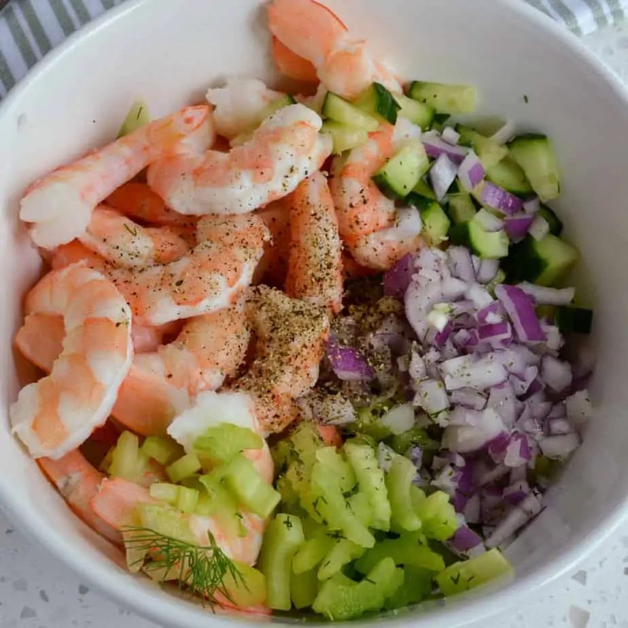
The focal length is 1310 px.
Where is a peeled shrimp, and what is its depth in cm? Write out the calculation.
Pixel: (77, 363)
Edge pixels: (52, 457), (96, 271)
Apparent size = sqrt((96 - 52)^2 + (457 - 271)^2) = 191 px
Actual size: about 5.4 cm
Distance from the camera = focal length * actual size / apparent size = 1310 * 5.4 / 191 = 37.0 cm
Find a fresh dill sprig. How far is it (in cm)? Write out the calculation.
Pixel: (185, 563)
Edge pixels: (124, 534), (247, 588)
Apparent size = sqrt((247 - 124)^2 + (588 - 534)^2) = 134 px
Actual size: about 3.7 cm
Distance from the camera = focal length * actual size / apparent size = 1310 * 3.7 / 134 = 36.2 cm
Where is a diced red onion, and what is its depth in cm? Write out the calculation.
Pixel: (520, 312)
Edge pixels: (502, 283), (538, 341)
Apparent size = sqrt((538 - 502)^2 + (341 - 283)^2) = 68 px
Actual size: about 2.2 cm
Distance from the camera = focal length * actual size / apparent size = 1310 * 2.2 / 68 = 42.4 cm
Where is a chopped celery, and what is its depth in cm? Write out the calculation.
Pixel: (280, 558)
Edge pixels: (274, 609), (285, 514)
Apparent size = sqrt((285 - 274)^2 + (609 - 514)^2) = 96 px
Actual size: about 2.8 cm
Distance from the camera = focal length * actual size / apparent size = 1310 * 2.8 / 96 = 38.2 cm
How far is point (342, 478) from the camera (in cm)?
38.7
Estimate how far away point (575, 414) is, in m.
0.418
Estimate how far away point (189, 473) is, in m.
0.378
